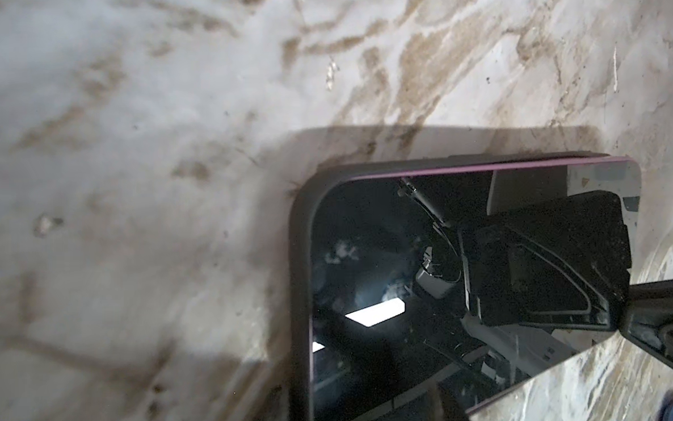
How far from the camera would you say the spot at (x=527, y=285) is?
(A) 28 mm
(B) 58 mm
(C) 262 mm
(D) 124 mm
(D)
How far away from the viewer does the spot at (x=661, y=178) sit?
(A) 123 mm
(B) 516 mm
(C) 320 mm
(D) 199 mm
(D)
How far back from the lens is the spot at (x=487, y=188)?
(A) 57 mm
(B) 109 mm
(B)
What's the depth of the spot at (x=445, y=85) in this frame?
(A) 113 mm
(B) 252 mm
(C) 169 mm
(A)
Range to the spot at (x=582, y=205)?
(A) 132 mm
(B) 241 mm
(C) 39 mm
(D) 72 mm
(A)
